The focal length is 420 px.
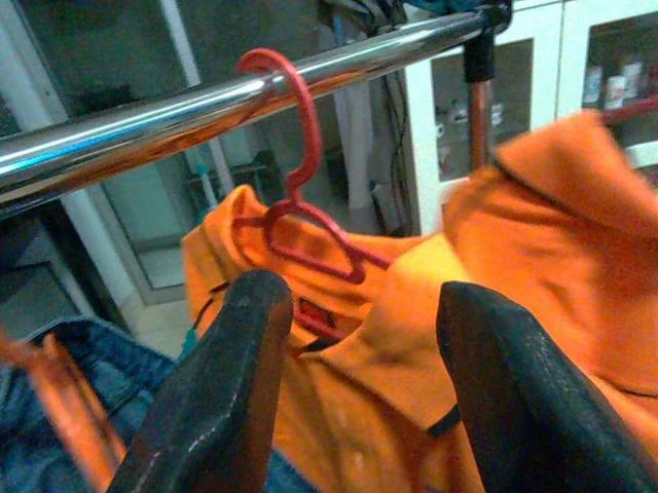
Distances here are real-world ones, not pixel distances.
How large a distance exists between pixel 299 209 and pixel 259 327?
15.6 cm

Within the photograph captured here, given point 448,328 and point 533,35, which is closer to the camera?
point 448,328

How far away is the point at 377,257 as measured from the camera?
0.677 feet

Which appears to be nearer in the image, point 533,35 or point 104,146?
point 104,146

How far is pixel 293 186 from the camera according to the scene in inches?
8.80

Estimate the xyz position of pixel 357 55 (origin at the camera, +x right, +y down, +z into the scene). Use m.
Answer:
(0.014, -0.108, 0.234)

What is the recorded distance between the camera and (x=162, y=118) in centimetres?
15.8

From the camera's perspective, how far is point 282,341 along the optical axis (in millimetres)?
89

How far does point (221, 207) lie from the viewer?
278 millimetres

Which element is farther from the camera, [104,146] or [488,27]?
[488,27]

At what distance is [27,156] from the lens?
0.130 m

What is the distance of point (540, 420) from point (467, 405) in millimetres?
28

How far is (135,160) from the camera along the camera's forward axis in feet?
0.515

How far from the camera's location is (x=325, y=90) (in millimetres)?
224

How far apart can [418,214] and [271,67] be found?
95.5 cm

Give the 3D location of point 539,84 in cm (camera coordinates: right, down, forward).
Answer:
(47.8, -38.0, 96.3)

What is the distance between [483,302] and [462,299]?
11mm

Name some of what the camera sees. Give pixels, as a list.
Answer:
- red hanger (297, 184)
